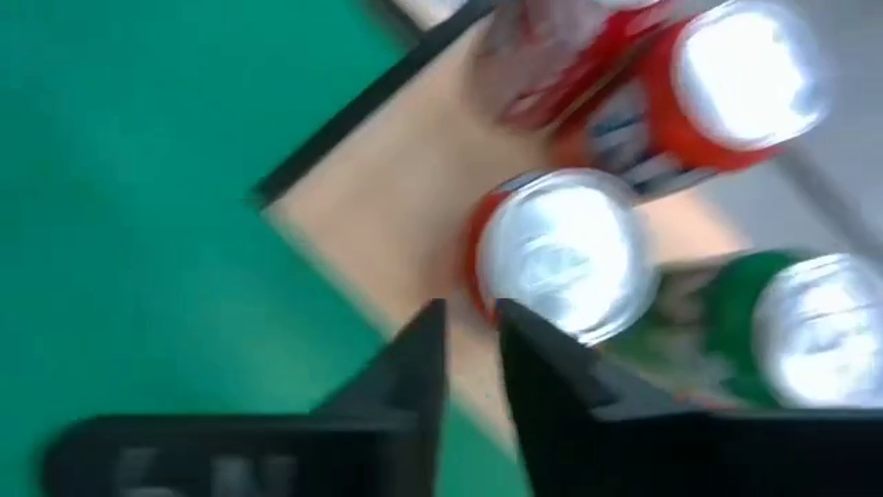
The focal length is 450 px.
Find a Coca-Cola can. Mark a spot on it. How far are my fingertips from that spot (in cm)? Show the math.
Where the fingertips would meet: at (482, 321), depth ≈ 10.9 cm
Coca-Cola can: at (722, 91), depth ≈ 15.6 cm
Forward = object depth − fingertip depth = 15.6 − 10.9 = 4.7 cm
Right of the fingertips ≈ 8.9 cm
Down from the fingertips ≈ -7.2 cm
Distance = √(forward² + right² + down²) = √(4.7² + 8.9² + (-7.2)²) = 12.4 cm
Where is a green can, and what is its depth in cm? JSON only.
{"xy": [759, 333], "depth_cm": 15.0}
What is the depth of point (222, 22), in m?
0.398
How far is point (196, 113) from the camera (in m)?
0.387
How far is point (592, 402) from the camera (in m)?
0.061
